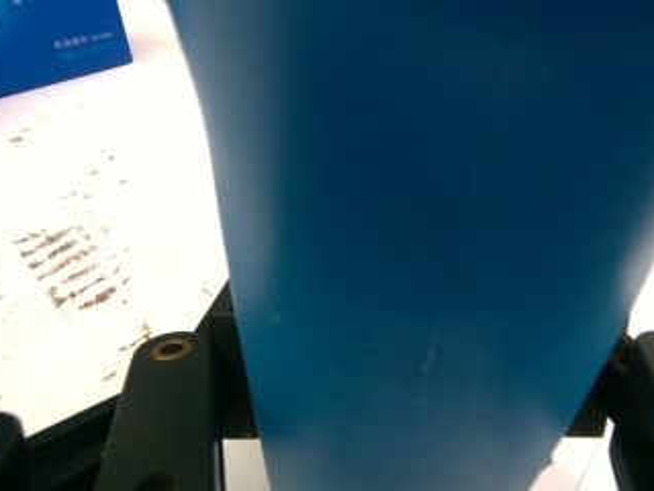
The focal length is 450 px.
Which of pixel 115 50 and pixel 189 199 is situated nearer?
pixel 189 199

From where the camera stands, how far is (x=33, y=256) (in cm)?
22.8

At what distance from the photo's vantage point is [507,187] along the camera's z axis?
4.2 centimetres

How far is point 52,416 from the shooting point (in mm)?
165

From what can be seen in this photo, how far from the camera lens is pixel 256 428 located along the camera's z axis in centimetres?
8.5

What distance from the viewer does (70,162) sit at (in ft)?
0.961

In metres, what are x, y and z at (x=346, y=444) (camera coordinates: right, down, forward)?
(0.003, 0.031, 0.069)

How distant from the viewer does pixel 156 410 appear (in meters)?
0.062

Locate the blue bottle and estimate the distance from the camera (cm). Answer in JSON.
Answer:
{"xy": [452, 236], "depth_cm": 4.5}

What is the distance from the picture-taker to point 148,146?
307 mm

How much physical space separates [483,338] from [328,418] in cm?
2.7

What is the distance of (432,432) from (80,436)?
2.06 inches

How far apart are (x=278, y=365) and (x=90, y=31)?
0.420 meters

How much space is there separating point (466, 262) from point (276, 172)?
0.073 ft

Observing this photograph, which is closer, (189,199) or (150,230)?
(150,230)

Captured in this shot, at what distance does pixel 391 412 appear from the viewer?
2.45 inches

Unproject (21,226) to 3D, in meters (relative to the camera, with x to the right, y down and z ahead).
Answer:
(-0.163, -0.010, 0.246)

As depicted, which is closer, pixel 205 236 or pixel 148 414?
pixel 148 414
